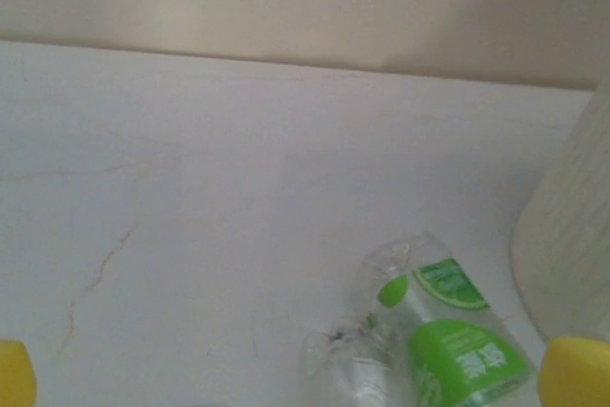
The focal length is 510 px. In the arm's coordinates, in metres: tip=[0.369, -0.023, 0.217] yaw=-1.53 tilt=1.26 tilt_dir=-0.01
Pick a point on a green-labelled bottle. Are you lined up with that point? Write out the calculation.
Green-labelled bottle: at (452, 358)
Where the gripper would land if it went straight down: below the image
Gap right in the image ≈ 0.108 m
Gap up in the image ≈ 0.080 m
Image right, in the arm's axes = (cos(yaw), sin(yaw)) = (cos(-1.53), sin(-1.53)) = (0.041, -0.999)
Image up, in the arm's axes = (-sin(yaw), cos(yaw)) = (0.999, 0.041)
Move = gap right × image right + gap up × image up = 0.108 × (0.041, -0.999) + 0.080 × (0.999, 0.041) = (0.084, -0.105) m
New position = tip + move = (0.369, -0.023) + (0.084, -0.105) = (0.453, -0.128) m
Distance to move = √(0.084² + (-0.105)²) = 0.134 m
Lined up (within 0.02 m)? 0.134 ≥ 0.02, so no
